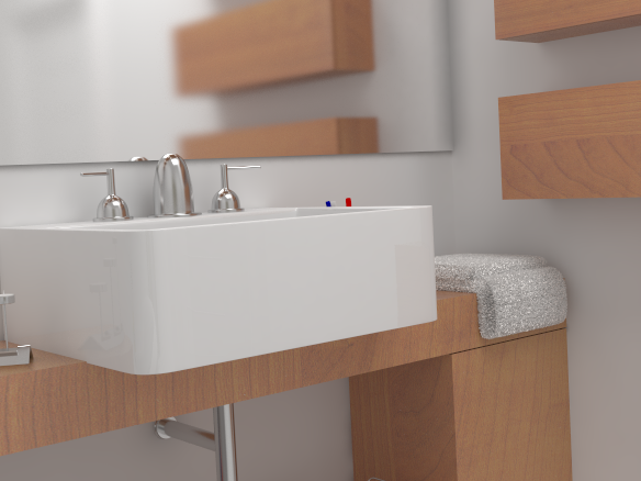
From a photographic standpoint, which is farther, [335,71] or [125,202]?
[335,71]

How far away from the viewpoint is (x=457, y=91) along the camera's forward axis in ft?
8.63

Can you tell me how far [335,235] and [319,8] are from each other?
2.84ft

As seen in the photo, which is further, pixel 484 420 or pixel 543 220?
pixel 543 220

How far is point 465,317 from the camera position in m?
2.18

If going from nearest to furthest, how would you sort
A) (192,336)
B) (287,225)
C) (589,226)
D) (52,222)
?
1. (192,336)
2. (287,225)
3. (52,222)
4. (589,226)

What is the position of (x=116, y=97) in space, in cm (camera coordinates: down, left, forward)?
(-30, 42, 201)

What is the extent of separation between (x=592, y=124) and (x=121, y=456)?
48.5 inches

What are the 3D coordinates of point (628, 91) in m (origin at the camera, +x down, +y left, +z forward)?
(-0.31, -0.65, 2.05)

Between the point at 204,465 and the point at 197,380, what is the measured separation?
0.51 meters

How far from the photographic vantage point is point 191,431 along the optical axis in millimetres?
1999

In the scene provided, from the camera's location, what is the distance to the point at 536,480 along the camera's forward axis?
7.72ft

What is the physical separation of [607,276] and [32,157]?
1.34 meters

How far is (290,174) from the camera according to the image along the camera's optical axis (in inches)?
90.9

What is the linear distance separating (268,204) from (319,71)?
0.36m

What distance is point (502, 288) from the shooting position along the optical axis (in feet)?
7.25

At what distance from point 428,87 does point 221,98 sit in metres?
0.67

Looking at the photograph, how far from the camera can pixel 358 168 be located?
2448 mm

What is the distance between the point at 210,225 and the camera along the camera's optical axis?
152 cm

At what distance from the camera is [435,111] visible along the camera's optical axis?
8.56 feet

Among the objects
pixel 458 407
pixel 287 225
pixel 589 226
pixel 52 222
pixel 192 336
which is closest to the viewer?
pixel 192 336

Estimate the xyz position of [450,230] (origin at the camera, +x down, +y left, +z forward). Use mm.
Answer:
(-29, -357, 2667)
